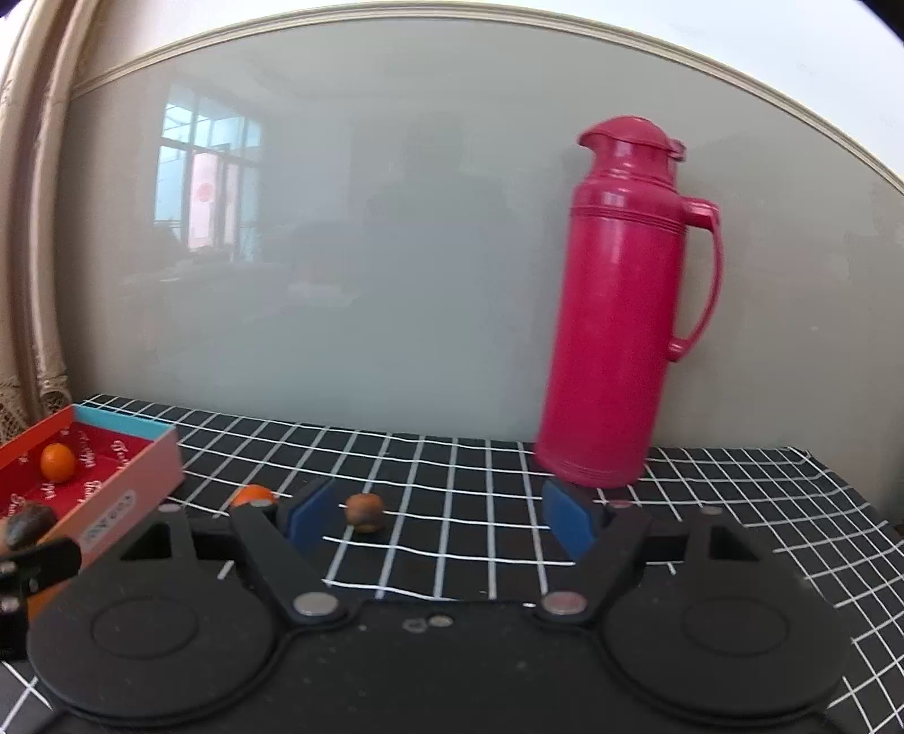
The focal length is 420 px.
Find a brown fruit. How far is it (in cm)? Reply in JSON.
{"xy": [366, 511], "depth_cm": 31.7}
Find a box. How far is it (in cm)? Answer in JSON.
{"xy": [130, 492], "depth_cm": 26.0}
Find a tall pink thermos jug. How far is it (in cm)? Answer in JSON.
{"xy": [622, 305], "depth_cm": 36.5}
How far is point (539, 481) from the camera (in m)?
0.42
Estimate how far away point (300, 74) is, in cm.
40.0
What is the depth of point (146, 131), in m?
0.42
